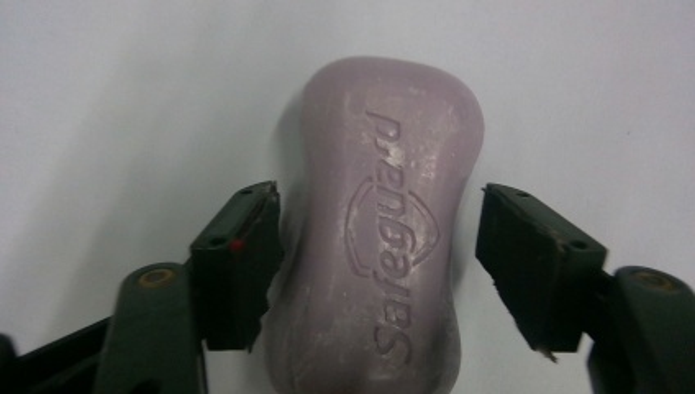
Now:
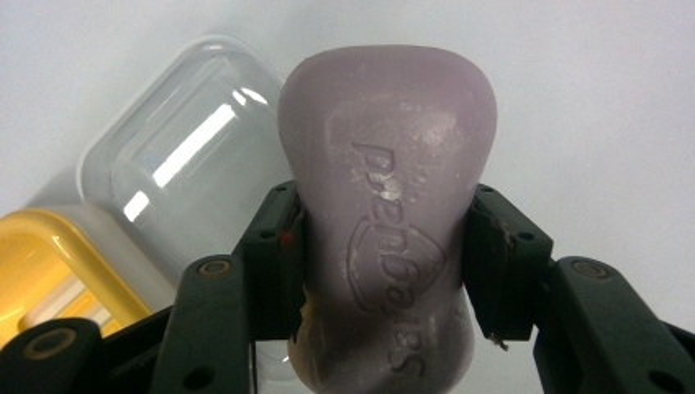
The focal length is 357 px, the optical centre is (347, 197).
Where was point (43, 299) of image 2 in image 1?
out of view
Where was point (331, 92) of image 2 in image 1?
moved
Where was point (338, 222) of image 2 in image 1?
moved
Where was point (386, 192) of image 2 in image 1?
moved
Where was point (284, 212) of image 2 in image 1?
on the gripper
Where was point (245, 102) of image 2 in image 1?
out of view
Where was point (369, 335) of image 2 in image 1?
moved
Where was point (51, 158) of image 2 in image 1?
out of view
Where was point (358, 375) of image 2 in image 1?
moved
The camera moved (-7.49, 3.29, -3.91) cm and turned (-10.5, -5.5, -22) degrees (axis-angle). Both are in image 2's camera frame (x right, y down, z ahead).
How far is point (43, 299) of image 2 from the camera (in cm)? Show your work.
Match in image 1: out of view, so can't triangulate
Depth by eye ≈ 15.9 cm
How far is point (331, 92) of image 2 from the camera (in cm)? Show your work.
Match in image 1: it moved, so can't triangulate
Depth by eye ≈ 7.7 cm
